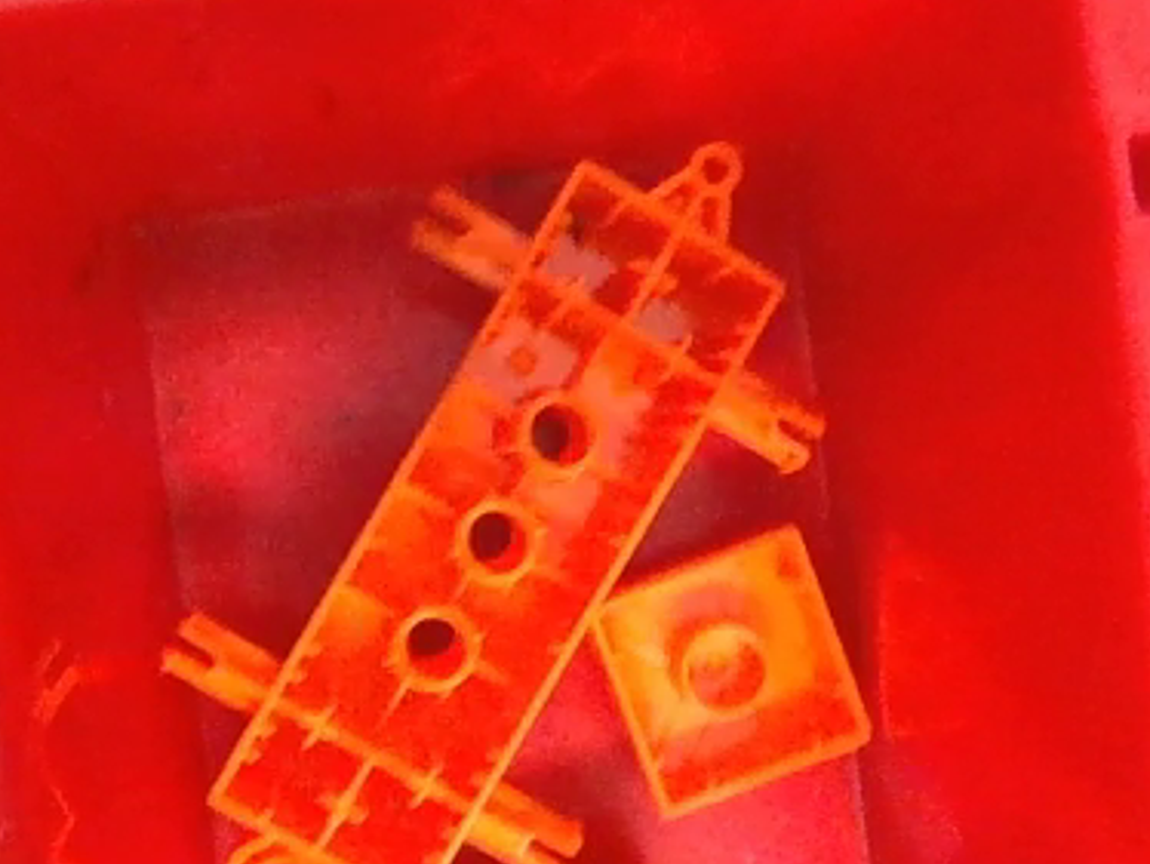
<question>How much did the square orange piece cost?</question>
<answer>Can't tell from the photo.</answer>
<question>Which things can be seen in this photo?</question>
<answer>A long orange plastic piece with pegs on its sides and a smaller square orange piece are lying in a red container.</answer>
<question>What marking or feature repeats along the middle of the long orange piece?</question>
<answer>A row of three round, dark-centred holes with raised rims runs along its middle.</answer>
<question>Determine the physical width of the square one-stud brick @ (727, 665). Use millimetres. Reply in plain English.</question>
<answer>The square one-stud brick @ (727, 665) has a width of 32 millimetres.</answer>
